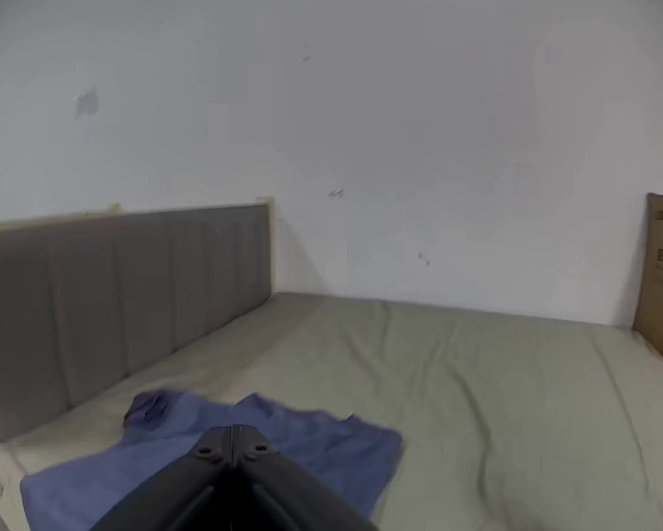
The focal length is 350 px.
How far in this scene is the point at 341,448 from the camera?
47.9cm

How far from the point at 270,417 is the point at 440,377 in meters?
0.399

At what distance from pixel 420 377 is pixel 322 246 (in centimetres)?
75.4

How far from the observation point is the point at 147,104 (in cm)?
144.5

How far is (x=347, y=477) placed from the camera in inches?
16.56

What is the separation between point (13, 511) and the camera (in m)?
0.309

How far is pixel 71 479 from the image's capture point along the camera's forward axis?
32.1cm

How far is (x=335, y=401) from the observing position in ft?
2.107

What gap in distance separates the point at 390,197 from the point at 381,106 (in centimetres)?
33.7

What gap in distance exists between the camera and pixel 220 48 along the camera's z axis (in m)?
1.321

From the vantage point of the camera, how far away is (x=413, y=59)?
1.177m

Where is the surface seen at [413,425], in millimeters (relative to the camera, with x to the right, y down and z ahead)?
(156, 269, 571)

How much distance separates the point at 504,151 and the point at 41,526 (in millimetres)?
1538

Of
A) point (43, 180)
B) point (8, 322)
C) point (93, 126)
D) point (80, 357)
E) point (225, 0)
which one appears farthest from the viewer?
point (43, 180)

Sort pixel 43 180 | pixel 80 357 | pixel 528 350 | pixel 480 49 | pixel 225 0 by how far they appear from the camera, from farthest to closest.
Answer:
pixel 43 180
pixel 225 0
pixel 480 49
pixel 528 350
pixel 80 357

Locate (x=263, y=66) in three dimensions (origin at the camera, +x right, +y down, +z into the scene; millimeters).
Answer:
(-231, -826, 1301)

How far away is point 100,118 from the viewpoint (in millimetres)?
1520

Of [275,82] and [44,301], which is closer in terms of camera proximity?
[44,301]

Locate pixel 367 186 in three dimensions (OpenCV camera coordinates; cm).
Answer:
(14.2, -29.3, 131.1)

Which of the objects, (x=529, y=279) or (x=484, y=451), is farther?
(x=529, y=279)

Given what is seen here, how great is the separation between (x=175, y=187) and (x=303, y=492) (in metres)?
1.641

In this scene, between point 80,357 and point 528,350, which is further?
point 528,350

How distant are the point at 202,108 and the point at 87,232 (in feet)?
3.540
